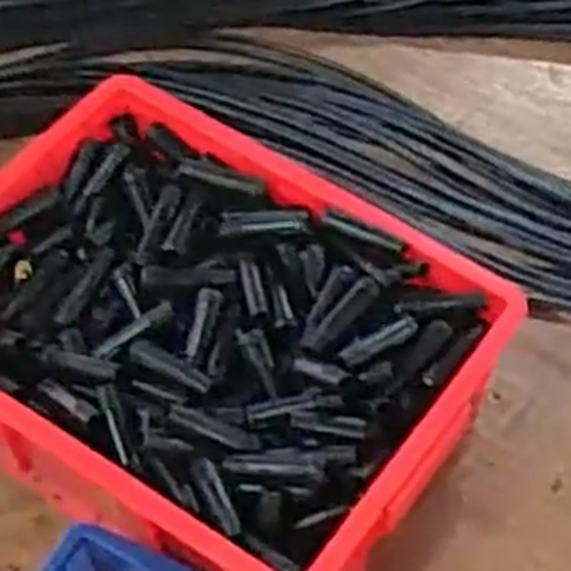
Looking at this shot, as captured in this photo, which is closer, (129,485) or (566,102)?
(129,485)

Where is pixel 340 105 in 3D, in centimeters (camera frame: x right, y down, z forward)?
(5.6, -18.4, 114.1)

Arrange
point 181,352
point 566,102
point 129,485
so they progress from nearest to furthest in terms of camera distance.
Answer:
point 129,485 → point 181,352 → point 566,102

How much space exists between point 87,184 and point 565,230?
0.443m

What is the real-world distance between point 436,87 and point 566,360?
1.155 feet

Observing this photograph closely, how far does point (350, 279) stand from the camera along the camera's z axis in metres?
0.871

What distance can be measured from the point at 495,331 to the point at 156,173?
0.308m

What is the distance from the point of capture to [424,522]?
902mm

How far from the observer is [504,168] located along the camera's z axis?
1091 mm

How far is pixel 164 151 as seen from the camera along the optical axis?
939 mm

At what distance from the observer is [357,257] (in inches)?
34.46

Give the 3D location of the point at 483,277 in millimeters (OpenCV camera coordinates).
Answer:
(153, -6, 857)

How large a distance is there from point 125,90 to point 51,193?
0.106 metres

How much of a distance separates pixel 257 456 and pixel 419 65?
1.853 ft

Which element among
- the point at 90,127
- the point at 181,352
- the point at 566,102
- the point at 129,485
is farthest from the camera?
the point at 566,102

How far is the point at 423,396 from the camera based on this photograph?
2.713 ft

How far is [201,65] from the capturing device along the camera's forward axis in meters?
1.177

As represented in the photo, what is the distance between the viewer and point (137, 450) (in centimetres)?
78.6

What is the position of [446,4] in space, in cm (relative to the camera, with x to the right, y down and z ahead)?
(17.8, -31.1, 122.4)

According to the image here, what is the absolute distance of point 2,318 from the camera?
0.903 meters

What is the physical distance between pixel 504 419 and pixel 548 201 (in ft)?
0.768

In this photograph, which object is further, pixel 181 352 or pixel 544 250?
pixel 544 250

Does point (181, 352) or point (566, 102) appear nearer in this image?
point (181, 352)
